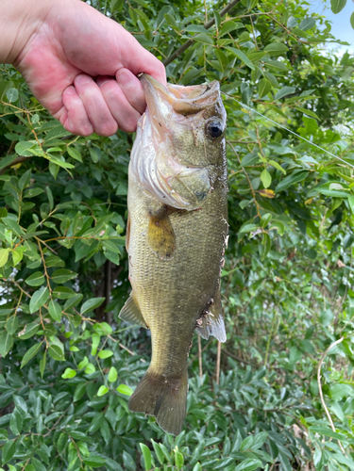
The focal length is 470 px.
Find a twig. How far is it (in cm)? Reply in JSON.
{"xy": [321, 392], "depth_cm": 68.0}
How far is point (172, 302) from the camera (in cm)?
51.7
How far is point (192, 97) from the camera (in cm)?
50.7
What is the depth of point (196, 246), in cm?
50.5
